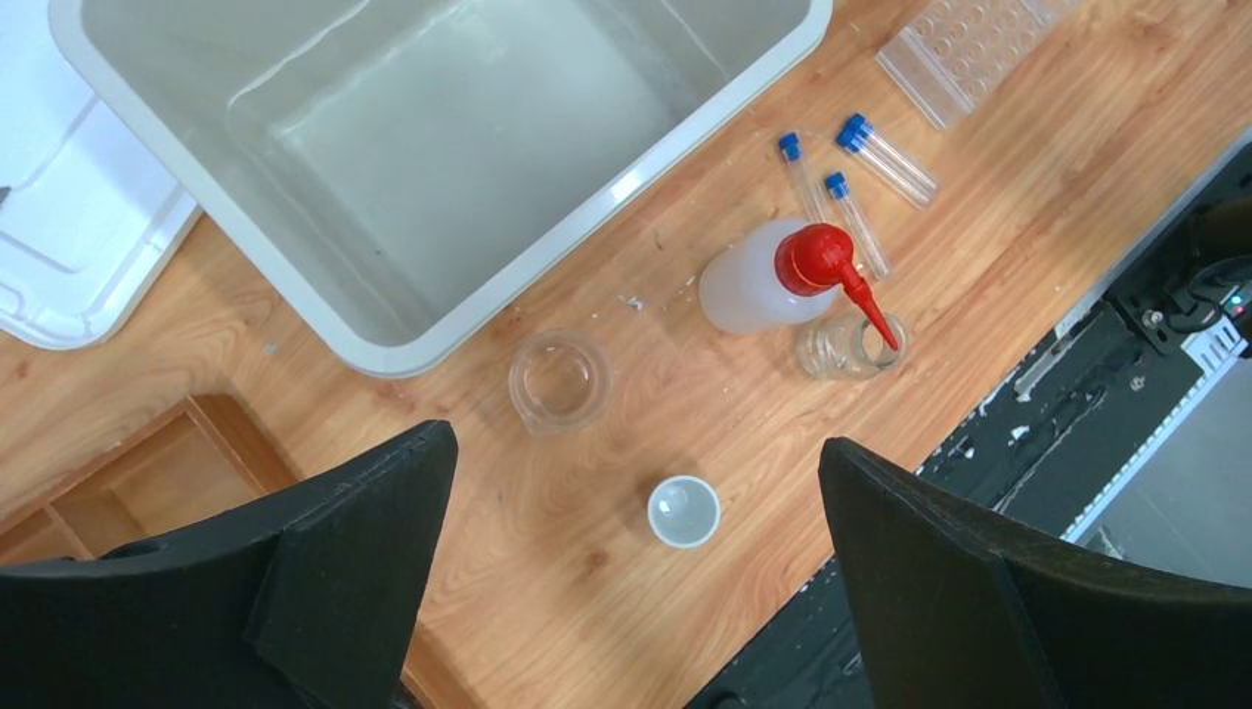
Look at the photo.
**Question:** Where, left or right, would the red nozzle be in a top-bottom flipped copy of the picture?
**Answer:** right

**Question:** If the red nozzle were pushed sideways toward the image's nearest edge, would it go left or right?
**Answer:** right

